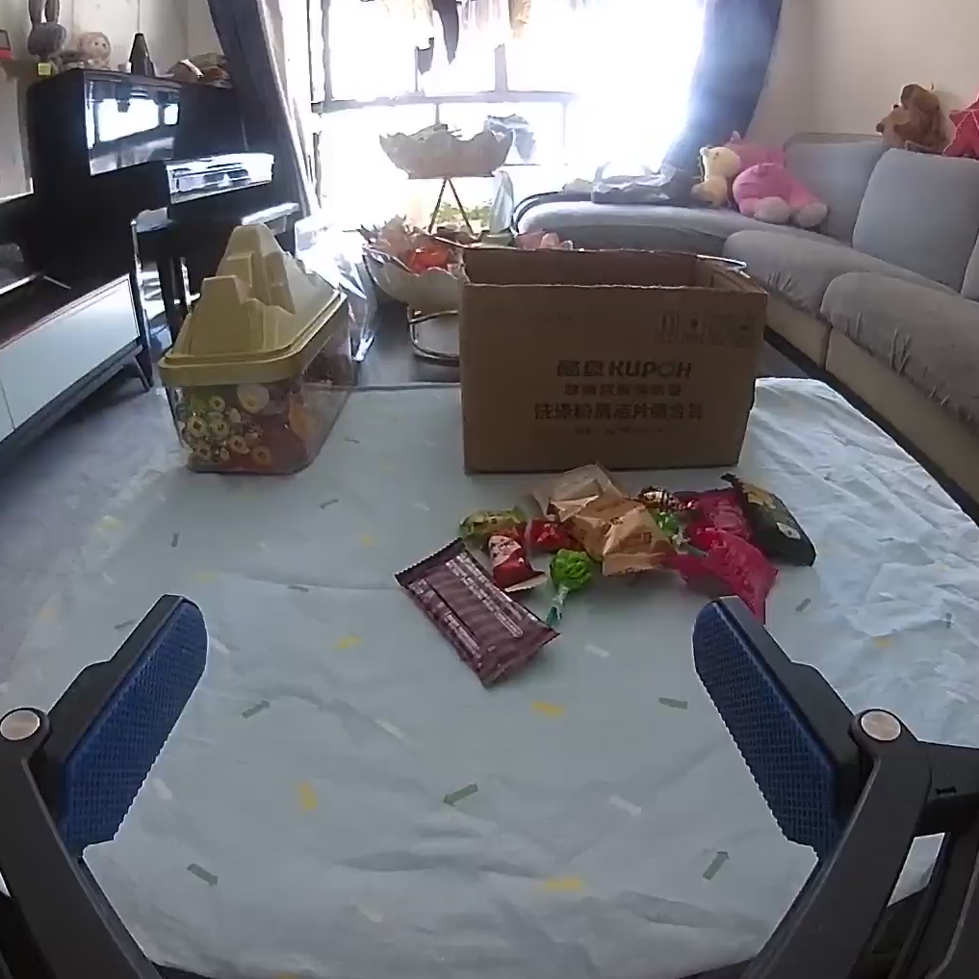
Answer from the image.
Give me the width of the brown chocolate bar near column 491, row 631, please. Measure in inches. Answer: Somewhere near 1.5 inches.
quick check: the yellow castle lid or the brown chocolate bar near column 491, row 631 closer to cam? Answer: I'd say the brown chocolate bar.
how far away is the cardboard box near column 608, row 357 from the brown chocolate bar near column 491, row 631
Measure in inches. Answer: It's about 8.4 inches.
